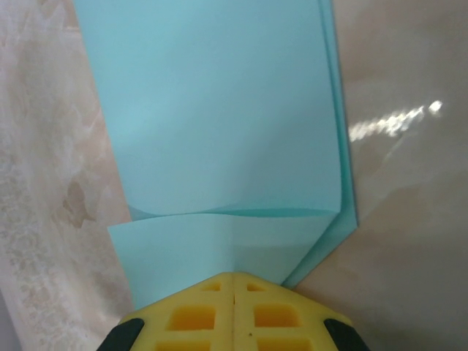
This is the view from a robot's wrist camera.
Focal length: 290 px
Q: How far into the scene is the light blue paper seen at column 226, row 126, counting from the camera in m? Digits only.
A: 0.083
